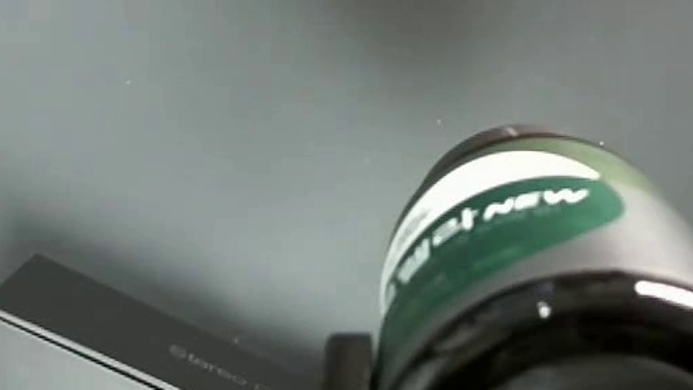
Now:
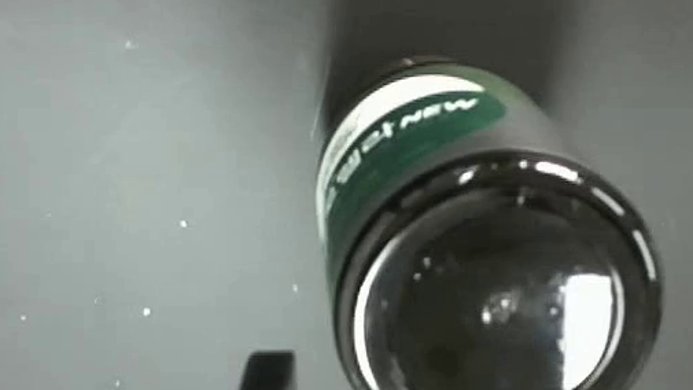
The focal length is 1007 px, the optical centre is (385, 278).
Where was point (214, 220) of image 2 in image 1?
out of view
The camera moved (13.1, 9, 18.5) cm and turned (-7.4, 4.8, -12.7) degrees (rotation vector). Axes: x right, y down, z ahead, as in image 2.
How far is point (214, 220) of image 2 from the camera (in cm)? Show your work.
Match in image 1: out of view, so can't triangulate
Depth by eye ≈ 29.9 cm
